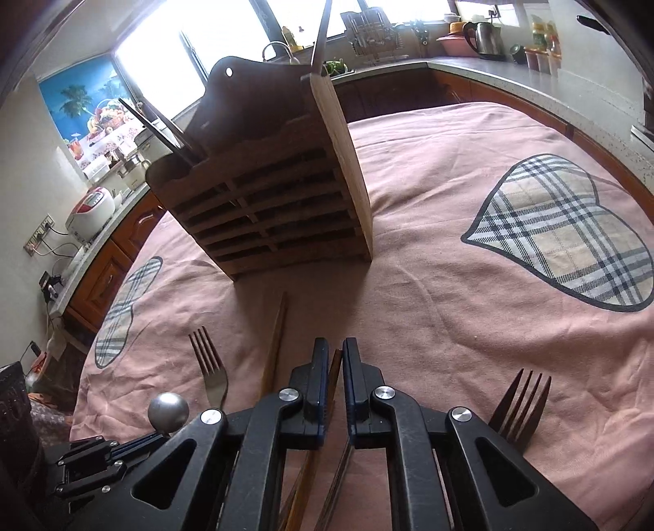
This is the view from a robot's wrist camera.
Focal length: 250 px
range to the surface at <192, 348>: 19.6 cm
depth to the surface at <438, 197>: 21.1 cm
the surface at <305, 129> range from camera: 11.8 cm
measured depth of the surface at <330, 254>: 19.5 cm
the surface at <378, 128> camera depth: 37.0 cm
